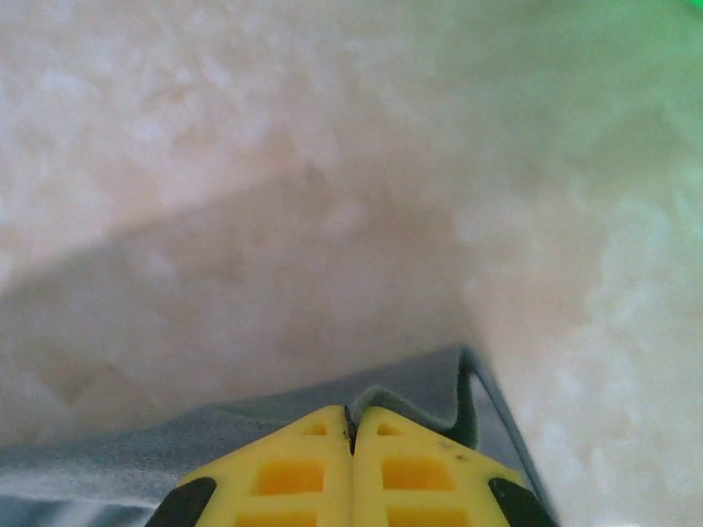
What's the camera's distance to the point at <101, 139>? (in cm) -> 18.4 cm
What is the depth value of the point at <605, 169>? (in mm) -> 149 mm
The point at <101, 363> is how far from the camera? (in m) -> 0.188 m
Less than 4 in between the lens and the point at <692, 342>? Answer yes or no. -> no
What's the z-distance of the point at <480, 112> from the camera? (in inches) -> 6.1 in
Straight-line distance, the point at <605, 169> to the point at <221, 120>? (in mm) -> 145 mm
